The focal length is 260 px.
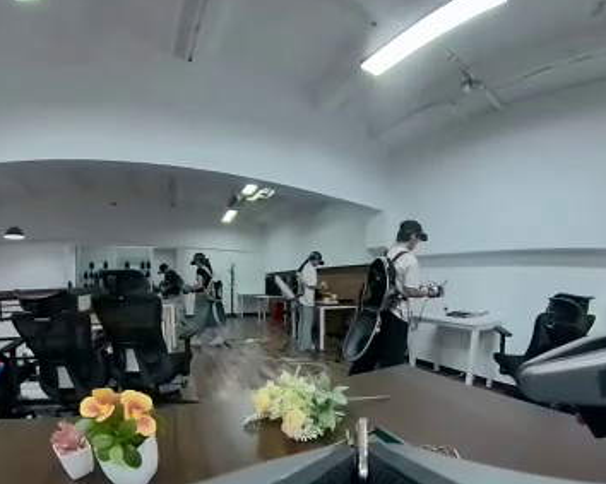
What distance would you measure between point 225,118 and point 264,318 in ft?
14.135

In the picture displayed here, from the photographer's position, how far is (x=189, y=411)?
0.473 m

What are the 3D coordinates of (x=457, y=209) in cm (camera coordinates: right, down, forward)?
(163.1, -42.3, 252.2)

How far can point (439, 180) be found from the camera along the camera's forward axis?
9.143ft

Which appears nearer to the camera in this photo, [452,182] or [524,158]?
[524,158]

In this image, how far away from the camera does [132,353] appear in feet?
4.738

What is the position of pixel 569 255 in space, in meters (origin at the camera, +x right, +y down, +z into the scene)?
(2.225, -0.037, 1.528)

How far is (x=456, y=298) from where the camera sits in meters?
2.477

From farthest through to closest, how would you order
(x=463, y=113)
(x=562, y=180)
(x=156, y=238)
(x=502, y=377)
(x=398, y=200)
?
(x=156, y=238), (x=398, y=200), (x=463, y=113), (x=502, y=377), (x=562, y=180)

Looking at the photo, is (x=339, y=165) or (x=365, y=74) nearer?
(x=365, y=74)

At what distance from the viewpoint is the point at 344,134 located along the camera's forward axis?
3.263 m

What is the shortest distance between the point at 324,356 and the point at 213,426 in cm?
313.2

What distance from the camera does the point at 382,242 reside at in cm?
330.5

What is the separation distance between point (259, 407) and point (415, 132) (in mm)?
3539

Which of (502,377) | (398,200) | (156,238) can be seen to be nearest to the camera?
(502,377)

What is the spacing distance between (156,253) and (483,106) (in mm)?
5273

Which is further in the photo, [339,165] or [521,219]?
[339,165]

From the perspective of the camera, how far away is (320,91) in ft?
9.838

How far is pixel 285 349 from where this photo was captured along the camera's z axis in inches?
144.85

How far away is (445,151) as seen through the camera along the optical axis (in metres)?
2.741

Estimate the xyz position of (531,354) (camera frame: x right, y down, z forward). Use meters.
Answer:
(1.579, 0.706, 1.236)

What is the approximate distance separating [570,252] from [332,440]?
2.507m

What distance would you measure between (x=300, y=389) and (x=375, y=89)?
10.441 feet
